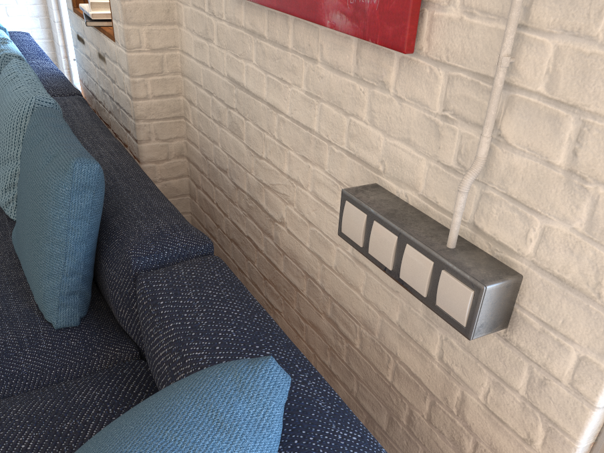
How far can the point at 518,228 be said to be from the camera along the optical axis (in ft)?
2.90

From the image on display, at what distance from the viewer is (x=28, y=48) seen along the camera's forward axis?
3174 mm

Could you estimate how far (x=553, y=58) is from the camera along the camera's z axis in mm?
803

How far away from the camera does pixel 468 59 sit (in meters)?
0.94

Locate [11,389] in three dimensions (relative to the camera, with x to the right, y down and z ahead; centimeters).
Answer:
(-67, 37, 130)

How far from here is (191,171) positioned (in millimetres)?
2243

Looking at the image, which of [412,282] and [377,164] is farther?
[377,164]

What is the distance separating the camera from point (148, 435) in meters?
0.77

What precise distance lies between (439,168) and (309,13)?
1.49ft

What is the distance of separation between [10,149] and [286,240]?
962mm

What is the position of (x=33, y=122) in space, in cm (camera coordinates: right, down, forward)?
(-72, -27, 166)

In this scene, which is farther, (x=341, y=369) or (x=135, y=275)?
(x=341, y=369)

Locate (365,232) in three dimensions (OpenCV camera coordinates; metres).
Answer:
(0.12, 0.01, 1.11)

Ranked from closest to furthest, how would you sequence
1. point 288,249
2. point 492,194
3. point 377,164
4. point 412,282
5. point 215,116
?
point 492,194 → point 412,282 → point 377,164 → point 288,249 → point 215,116

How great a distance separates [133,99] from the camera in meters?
2.09

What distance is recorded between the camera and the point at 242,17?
1614 mm

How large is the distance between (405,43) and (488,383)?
0.58 metres

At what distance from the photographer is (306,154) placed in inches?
56.5

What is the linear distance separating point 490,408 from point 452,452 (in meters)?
0.17

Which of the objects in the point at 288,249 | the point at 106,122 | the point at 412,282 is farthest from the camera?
the point at 106,122

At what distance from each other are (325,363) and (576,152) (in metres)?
0.93

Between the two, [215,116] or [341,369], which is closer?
[341,369]

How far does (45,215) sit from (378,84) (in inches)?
31.7
